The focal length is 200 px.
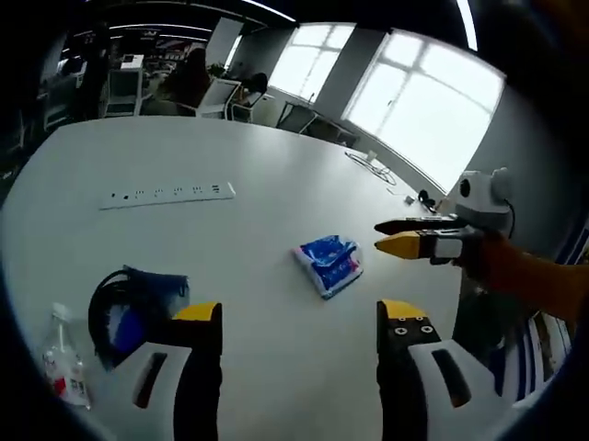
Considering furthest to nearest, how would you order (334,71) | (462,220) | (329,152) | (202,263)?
(334,71) > (329,152) > (202,263) > (462,220)

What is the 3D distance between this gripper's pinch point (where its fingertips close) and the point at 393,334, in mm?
71

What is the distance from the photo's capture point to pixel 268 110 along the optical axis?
3033mm

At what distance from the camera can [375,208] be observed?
70.6 centimetres

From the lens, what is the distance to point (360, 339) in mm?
255

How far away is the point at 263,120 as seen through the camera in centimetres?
313.2

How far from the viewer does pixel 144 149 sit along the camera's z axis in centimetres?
38.1

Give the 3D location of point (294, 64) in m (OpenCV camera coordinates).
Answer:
(-0.118, -3.145, 3.029)

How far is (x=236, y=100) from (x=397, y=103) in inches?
81.68

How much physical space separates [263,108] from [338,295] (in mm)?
3400

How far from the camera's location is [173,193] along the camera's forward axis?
12.73 inches

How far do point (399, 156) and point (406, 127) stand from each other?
0.399m

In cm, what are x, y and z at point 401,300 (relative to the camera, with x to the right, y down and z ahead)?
(22.5, 18.0, 36.1)

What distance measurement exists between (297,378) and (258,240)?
0.233m

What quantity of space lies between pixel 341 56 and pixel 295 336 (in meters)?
3.428

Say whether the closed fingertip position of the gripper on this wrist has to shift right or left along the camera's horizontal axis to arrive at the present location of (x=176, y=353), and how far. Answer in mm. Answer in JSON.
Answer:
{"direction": "left", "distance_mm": 47}

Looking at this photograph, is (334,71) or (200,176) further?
(334,71)

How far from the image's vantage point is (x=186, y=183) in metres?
0.362

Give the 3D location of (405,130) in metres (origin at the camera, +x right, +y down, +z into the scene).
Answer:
(1.270, -1.078, 1.913)

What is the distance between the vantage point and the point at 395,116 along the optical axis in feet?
6.436

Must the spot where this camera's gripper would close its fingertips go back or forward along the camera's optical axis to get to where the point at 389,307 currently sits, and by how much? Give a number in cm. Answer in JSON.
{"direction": "back", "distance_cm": 2.9}

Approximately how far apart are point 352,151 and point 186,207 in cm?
141.6

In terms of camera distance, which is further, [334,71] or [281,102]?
[281,102]

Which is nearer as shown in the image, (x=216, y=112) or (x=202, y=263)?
(x=202, y=263)

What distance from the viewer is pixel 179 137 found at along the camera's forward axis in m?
0.506

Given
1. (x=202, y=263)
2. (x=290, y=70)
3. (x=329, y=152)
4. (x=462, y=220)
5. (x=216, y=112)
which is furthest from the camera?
(x=290, y=70)

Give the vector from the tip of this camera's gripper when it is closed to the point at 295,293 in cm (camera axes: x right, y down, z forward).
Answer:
(-0.4, 6.3, 15.8)
